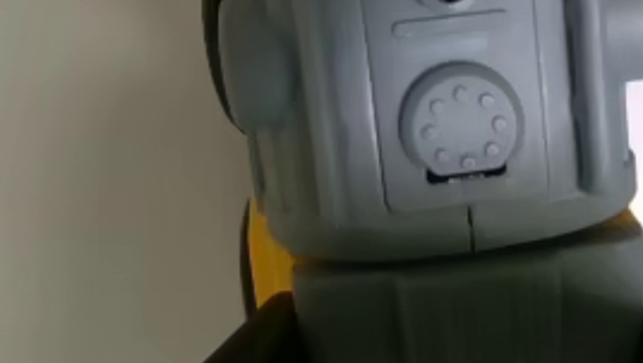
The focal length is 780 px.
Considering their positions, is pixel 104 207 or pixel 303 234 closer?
pixel 303 234

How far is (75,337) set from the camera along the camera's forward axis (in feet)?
0.495

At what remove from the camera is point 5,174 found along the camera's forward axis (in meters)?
0.155

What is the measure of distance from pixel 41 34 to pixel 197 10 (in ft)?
0.099

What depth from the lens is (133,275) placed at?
0.497 feet

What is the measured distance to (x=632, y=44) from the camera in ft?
0.259

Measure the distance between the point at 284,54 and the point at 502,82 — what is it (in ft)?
0.075

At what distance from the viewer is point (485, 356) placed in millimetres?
85

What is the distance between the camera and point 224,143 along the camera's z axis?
0.503 feet

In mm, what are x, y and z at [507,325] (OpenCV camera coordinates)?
(20, 16, 84)

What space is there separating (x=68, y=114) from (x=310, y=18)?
0.296 feet

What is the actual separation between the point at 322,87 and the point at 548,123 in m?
0.024

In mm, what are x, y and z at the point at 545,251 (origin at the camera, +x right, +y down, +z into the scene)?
(24, 8, 83)

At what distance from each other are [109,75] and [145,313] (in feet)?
0.150

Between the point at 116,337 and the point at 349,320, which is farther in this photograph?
the point at 116,337

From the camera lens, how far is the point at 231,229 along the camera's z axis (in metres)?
0.152

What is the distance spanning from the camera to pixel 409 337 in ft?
0.279

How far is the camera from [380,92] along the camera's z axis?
0.258ft

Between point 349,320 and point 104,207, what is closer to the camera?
point 349,320

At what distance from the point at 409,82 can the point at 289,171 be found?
0.017 m

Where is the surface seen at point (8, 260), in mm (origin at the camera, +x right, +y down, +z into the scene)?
(-56, 14, 153)
